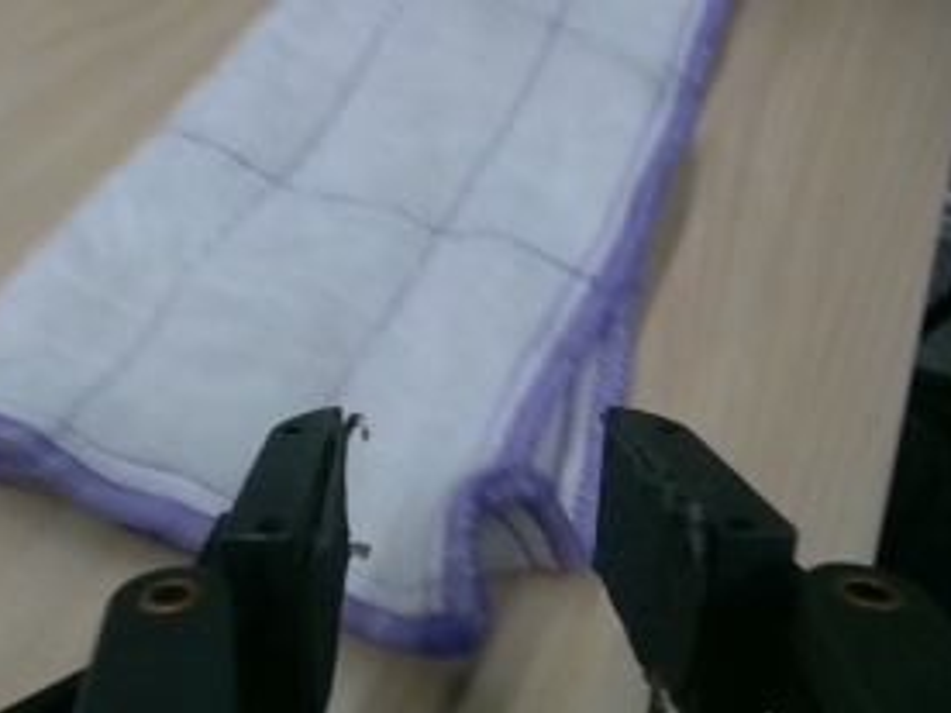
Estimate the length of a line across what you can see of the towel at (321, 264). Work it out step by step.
Real span ≈ 13.9 cm
Opposite edges: (81, 204), (629, 342)
Apparent span = √((629 - 81)² + (342 - 204)²) = 565 px
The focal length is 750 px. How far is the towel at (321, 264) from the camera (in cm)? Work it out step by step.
Depth = focal length × real span / apparent span = 750 × 13.9 / 565 = 18.5 cm
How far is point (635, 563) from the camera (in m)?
0.085
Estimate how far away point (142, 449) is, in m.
0.156
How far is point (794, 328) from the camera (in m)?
0.177
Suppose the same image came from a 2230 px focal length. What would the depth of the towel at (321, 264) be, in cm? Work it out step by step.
Depth = focal length × real span / apparent span = 2230 × 13.9 / 565 = 54.9 cm
